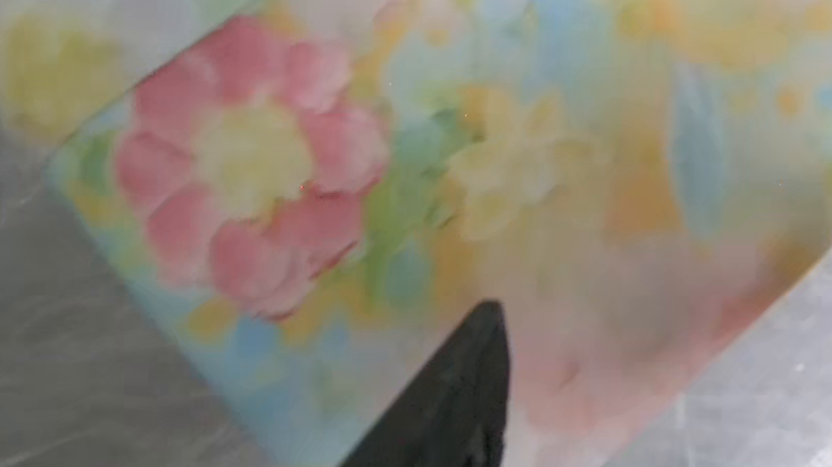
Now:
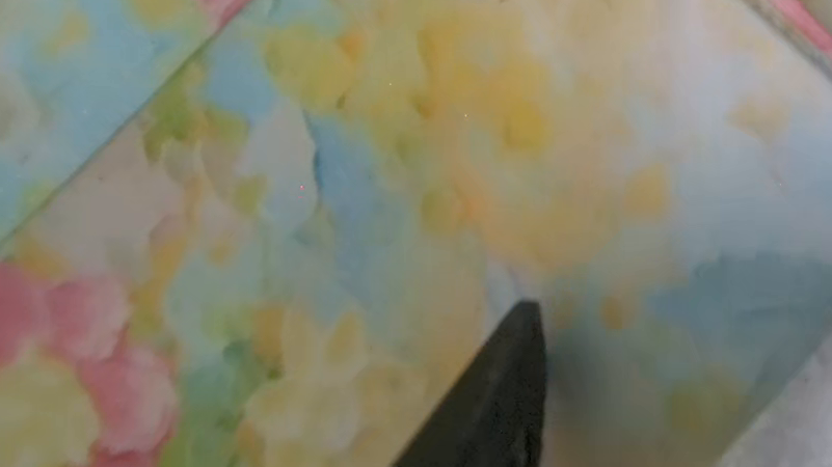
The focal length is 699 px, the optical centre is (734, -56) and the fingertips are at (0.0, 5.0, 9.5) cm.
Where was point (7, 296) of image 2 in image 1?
[251, 46]
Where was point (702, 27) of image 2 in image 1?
out of view
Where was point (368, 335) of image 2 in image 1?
[564, 114]
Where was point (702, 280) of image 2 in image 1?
out of view
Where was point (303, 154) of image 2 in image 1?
out of view
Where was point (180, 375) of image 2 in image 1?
[391, 132]
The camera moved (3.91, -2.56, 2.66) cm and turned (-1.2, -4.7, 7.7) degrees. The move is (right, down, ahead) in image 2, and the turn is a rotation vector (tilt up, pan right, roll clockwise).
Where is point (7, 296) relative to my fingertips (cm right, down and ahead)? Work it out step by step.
In image 1: (251, 46)
Lens distortion: small
With the camera's turn undone = (251, 46) rotated by (1.2, 4.7, -7.7) degrees = (348, 83)
Shift in x = 348 - 7 = 341 px
Pixels from centre = 348 - 734 = -386 px
Depth = (focal length * move right - pixels from centre * move ahead) / shift = (699 * 3.91 - (-386) * 2.66) / 341 = (2733.09 - (-1026.76)) / 341 = 3759.85 / 341 = 11.0 cm
Right of the camera: about -11.5 cm
Down from the camera: about 5.2 cm
From the fingertips = (right, down, depth) - fingertips = (-11.5, 5.2, 11.0) - (0.0, 5.0, 9.5) = (-11.5, 0.2, 1.5) cm
If I closed now, would that point be between the fingertips? no
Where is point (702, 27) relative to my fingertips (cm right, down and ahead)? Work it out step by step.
In image 1: out of view, so can't triangulate
Estimated depth: about 10.5 cm
Right of the camera = (x - centre x) * depth / focal length = (702 - 734) * 10.5 / 699 = -0.5 cm
Down from the camera = (y - centre y) * depth / focal length = (27 - (-56)) * 10.5 / 699 = 1.2 cm
From the fingertips = (right, down, depth) - fingertips = (-0.5, 1.2, 10.5) - (0.0, 5.0, 9.5) = (-0.5, -3.8, 1.0) cm
If I closed now, would that point be between the fingertips? no
